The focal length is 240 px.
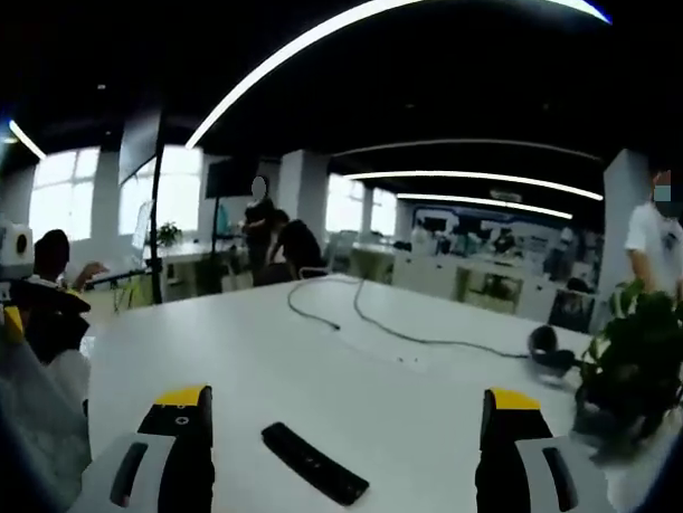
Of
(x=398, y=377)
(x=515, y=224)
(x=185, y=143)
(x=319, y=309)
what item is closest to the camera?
(x=398, y=377)

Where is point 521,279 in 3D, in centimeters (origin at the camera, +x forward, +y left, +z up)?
(194.0, -187.8, -19.9)

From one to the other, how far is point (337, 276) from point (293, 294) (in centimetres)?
41.7

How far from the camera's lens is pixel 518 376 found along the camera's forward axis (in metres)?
0.36

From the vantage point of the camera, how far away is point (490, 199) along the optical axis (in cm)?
446.3

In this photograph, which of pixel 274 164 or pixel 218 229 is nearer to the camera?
pixel 218 229

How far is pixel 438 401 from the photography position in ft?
1.06

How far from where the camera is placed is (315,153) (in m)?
4.06

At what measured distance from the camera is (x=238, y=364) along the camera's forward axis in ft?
1.29

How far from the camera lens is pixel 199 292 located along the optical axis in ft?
6.94

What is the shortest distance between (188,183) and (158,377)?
4.12m

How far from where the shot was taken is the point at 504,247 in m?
4.31

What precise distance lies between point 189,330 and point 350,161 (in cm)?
487.3

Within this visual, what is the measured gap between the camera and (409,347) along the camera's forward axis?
1.722 ft

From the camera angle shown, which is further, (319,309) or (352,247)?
(352,247)

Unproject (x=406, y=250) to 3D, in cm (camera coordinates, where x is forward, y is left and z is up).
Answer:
(308.4, -86.5, 8.1)

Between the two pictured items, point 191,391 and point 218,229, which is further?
point 218,229

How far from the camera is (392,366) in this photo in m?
0.44

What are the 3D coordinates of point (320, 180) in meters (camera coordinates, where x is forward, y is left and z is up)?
(4.259, 0.396, 1.428)

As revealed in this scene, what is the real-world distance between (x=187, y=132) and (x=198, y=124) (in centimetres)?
67.7

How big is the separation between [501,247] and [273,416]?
547.8cm

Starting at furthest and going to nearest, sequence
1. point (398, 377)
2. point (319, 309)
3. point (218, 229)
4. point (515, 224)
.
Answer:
1. point (515, 224)
2. point (218, 229)
3. point (319, 309)
4. point (398, 377)

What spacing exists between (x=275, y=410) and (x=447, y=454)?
25.7 centimetres
